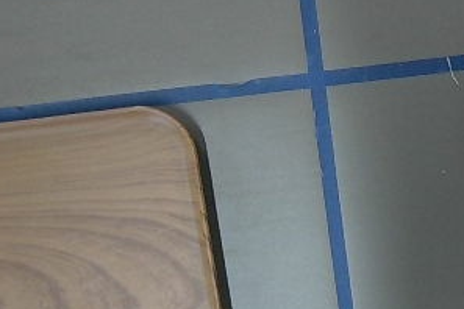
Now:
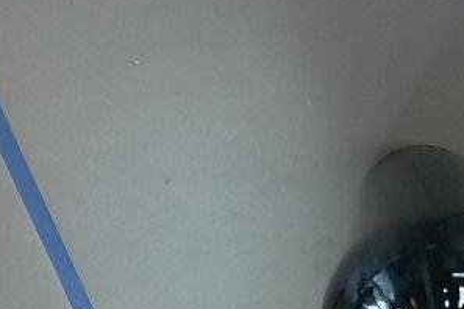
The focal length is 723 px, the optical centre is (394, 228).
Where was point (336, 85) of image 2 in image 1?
out of view
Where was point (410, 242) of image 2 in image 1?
moved
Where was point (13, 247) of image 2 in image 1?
[313, 283]
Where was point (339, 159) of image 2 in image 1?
out of view
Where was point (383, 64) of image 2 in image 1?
out of view
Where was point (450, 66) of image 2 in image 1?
out of view
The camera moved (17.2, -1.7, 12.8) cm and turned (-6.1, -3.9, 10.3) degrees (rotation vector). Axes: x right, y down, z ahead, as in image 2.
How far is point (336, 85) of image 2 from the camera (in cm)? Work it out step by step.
In image 1: out of view, so can't triangulate
Depth by eye: about 34.1 cm
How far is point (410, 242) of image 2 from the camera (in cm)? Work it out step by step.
In image 1: it moved, so can't triangulate
Depth by eye: about 20.4 cm
